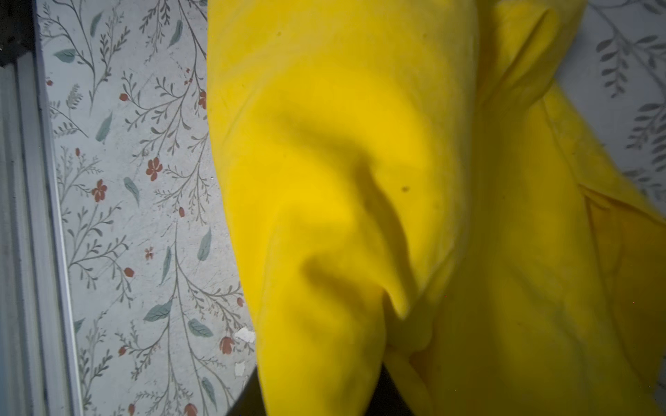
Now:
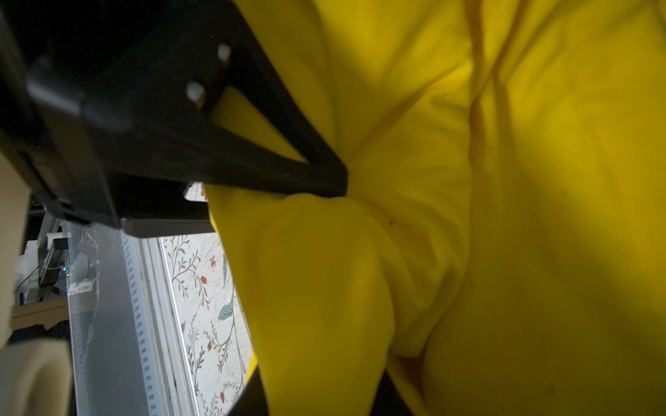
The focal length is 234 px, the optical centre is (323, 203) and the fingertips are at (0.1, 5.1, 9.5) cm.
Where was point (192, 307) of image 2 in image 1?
[101, 302]
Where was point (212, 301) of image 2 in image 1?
[137, 299]
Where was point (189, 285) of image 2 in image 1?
[102, 275]
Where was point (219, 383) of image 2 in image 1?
[129, 394]
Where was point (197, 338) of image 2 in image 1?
[102, 340]
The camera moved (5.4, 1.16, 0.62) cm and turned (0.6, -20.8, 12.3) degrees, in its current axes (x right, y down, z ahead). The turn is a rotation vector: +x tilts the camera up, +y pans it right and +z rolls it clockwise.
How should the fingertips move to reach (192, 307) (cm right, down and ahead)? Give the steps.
Same point in image 1: (101, 302)
Lens distortion: small
Without the rotation = (101, 302) rotated by (-0.6, 20.8, -12.3) degrees = (243, 313)
Parallax in x = 243 - 192 = 51 px
Pixels from centre = 243 - 323 = -80 px
Depth = (focal length * move right - pixels from centre * move ahead) / parallax = (234 * 5.4 - (-80) * 0.62) / 51 = (1263.6 - (-49.6)) / 51 = 1313.2 / 51 = 25.7 cm
Right of the camera ≈ -14.4 cm
Down from the camera ≈ 10.6 cm
Offset = (right, down, depth) - fingertips = (-14.4, 10.6, 25.7) - (0.1, 5.1, 9.5) = (-14.5, 5.5, 16.2) cm
Between the fingers? no
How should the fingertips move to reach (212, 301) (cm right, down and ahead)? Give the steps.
Same point in image 1: (137, 299)
Lens distortion: small
Without the rotation = (137, 299) rotated by (-0.6, 20.8, -12.3) degrees = (267, 309)
Parallax in x = 267 - 212 = 55 px
Pixels from centre = 267 - 323 = -56 px
Depth = (focal length * move right - pixels from centre * move ahead) / parallax = (234 * 5.4 - (-56) * 0.62) / 55 = (1263.6 - (-34.72)) / 55 = 1298.32 / 55 = 23.6 cm
Right of the camera ≈ -11.2 cm
Down from the camera ≈ 9.2 cm
Offset = (right, down, depth) - fingertips = (-11.2, 9.2, 23.6) - (0.1, 5.1, 9.5) = (-11.3, 4.1, 14.1) cm
Between the fingers? no
